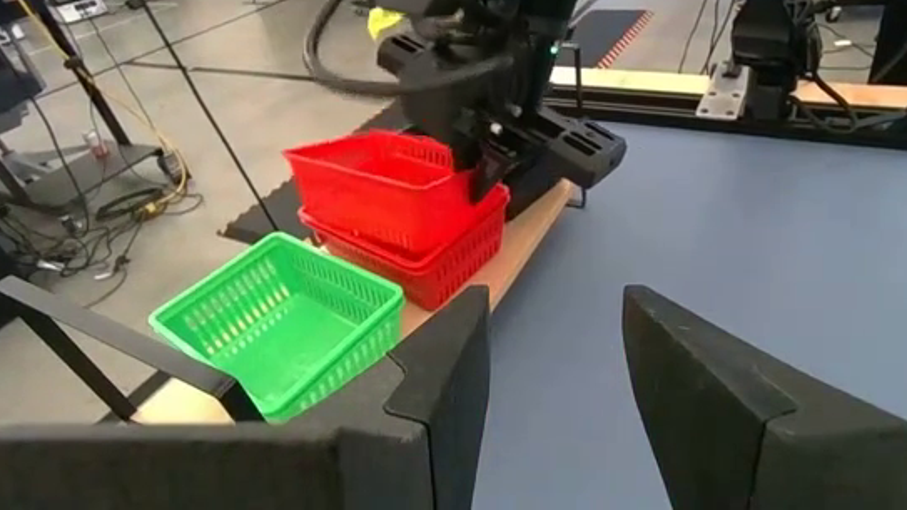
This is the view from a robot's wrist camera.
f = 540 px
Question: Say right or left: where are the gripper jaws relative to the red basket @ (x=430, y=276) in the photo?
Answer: right

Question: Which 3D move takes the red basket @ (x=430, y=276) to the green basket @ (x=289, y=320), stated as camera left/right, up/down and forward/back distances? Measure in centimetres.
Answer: 11.5 to the left, 3.8 down and 2.6 forward

